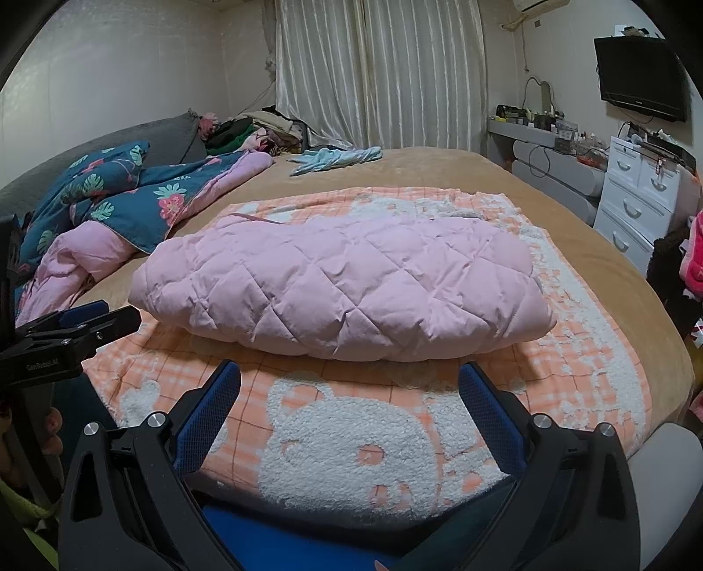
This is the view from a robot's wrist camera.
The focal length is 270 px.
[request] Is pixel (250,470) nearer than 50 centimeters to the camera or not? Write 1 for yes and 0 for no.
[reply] 1
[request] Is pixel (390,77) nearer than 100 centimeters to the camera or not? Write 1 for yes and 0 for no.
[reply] 0
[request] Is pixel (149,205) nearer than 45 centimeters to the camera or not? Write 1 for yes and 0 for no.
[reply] 0
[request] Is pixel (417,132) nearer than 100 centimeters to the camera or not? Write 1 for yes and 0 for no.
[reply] 0
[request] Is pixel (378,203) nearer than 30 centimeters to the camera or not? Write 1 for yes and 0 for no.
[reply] 0
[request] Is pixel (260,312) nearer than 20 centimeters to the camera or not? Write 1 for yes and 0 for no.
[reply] 0
